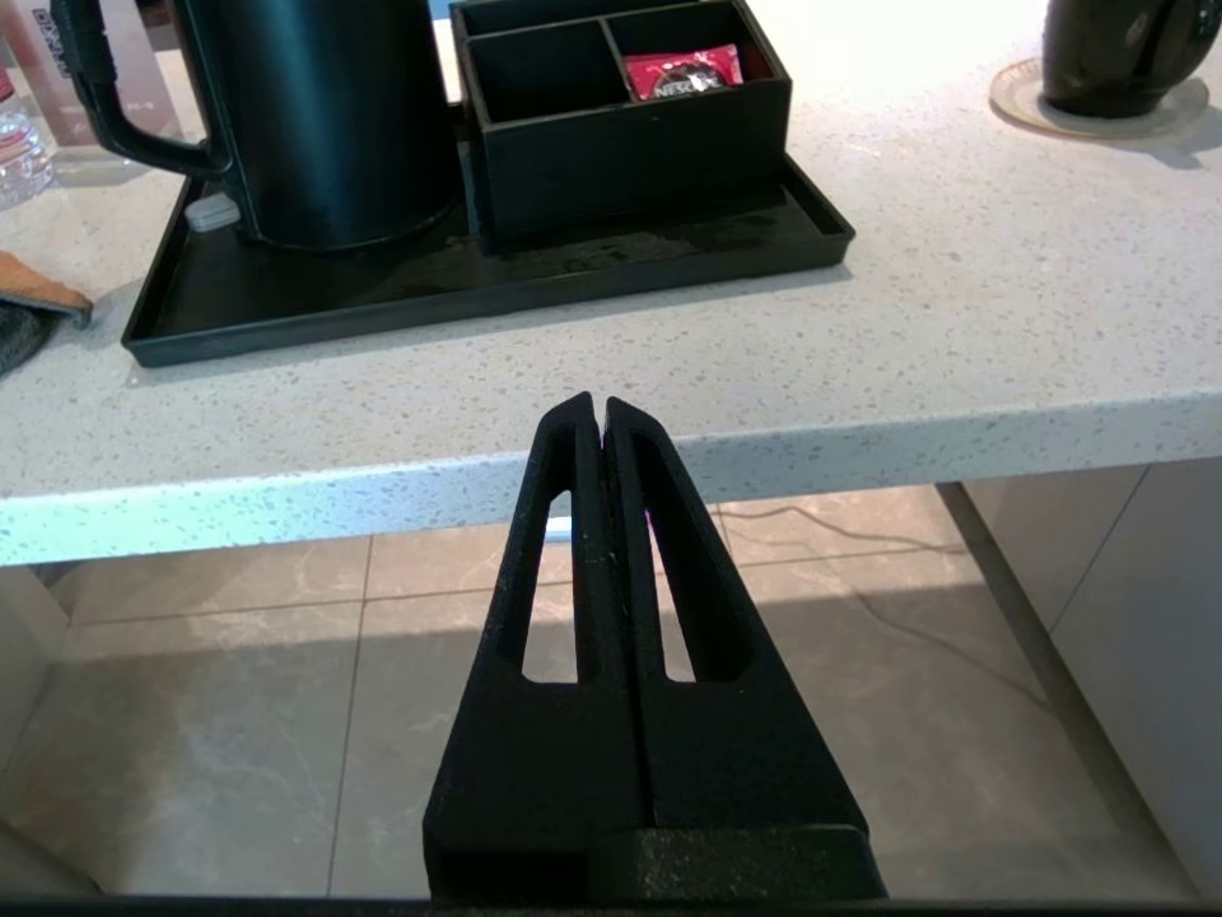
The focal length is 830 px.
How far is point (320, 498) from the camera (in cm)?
34.1
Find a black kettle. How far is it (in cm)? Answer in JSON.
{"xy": [315, 71], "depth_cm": 40.0}
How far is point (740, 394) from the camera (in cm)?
35.0
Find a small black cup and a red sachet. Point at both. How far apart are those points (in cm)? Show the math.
Small black cup: pixel (1123, 46), depth: about 46.4 cm
Red sachet: pixel (671, 74), depth: about 47.8 cm
Difference in the image plane: about 25.5 cm
Depth difference = 47.8 - 46.4 = 1.4 cm
Total distance = sqrt(difference in the image plane^2 + depth difference^2) = sqrt(25.5^2 + 1.4^2) = 25.5 cm
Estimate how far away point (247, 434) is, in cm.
35.7
